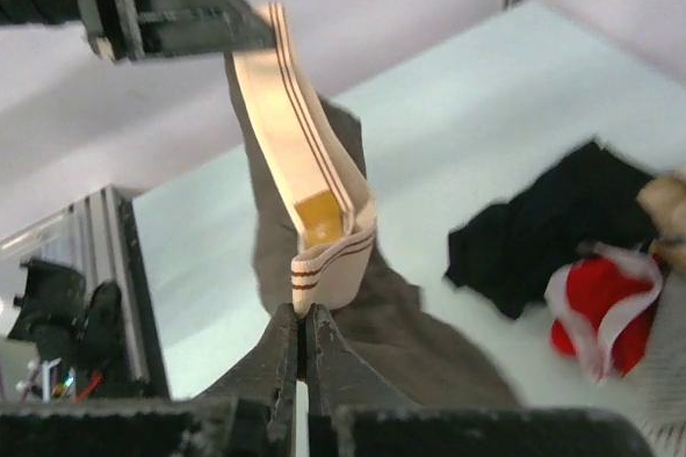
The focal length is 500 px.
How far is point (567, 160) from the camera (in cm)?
54.1
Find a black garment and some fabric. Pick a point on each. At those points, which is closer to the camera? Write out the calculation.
Black garment: pixel (577, 208), depth: about 49.4 cm
Fabric: pixel (604, 290), depth: about 42.5 cm
Comparison: 42.5 < 49.4
Closer: fabric
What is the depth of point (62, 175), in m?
0.773
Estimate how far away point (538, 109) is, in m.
0.640
